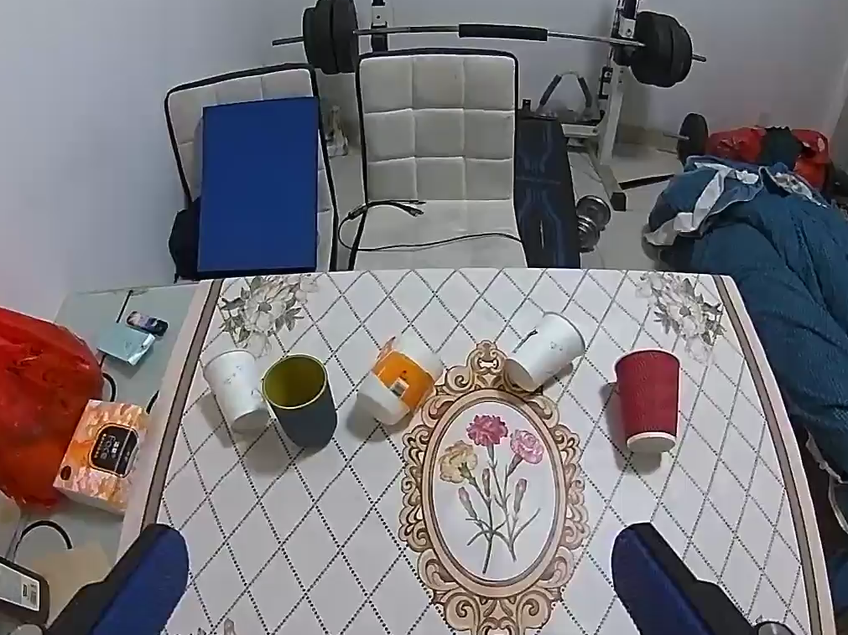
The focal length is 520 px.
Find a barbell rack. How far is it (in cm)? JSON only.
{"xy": [497, 33], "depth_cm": 160.2}
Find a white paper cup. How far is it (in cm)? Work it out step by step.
Location: (236, 389)
Opposite edges: (224, 352), (252, 434)
Size in pixels = sqrt((252 - 224)**2 + (434 - 352)**2) = 87 px
True size ~ 10.7 cm
Distance from the camera = focal length * true size / size in pixels = 520 * 10.7 / 87 = 64.0 cm
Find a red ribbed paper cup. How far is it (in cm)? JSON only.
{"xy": [646, 400], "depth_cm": 54.8}
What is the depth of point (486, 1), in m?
1.72
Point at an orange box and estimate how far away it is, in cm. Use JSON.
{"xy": [102, 456], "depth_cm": 55.2}
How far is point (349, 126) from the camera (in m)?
2.16
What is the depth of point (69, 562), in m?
0.53
